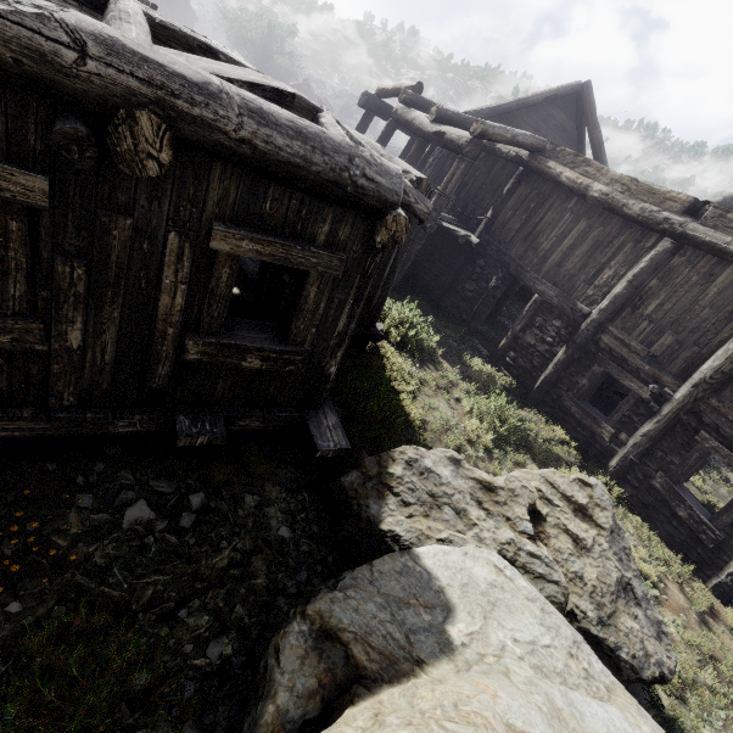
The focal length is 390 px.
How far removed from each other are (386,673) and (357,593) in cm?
57

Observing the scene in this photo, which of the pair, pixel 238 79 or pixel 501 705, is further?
pixel 238 79

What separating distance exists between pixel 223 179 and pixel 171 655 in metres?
3.76

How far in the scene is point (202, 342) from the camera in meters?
3.81

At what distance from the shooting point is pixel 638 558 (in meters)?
6.77

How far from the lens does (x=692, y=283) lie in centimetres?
793

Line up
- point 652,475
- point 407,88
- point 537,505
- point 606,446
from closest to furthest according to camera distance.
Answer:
point 537,505 < point 652,475 < point 606,446 < point 407,88

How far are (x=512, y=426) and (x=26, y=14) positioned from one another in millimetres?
8417

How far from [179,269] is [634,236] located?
385 inches

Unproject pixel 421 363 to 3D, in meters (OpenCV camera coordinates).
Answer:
(1.33, -0.07, 9.31)

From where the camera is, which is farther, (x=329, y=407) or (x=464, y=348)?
(x=464, y=348)

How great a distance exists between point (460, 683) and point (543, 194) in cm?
1162

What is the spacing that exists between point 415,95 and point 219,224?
12.9 meters

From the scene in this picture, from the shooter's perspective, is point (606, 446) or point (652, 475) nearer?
point (652, 475)

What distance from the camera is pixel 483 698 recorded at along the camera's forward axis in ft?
7.14

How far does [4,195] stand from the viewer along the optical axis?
2.53 m

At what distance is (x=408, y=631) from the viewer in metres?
2.89

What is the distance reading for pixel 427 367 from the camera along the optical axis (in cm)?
929

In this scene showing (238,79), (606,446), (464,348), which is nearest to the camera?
(238,79)

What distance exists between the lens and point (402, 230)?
13.4ft

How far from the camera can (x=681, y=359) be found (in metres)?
7.92

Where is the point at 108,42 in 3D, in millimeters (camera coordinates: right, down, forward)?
(-1573, -1985, 2401)

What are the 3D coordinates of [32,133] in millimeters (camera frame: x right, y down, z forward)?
(-2113, -1475, 2482)
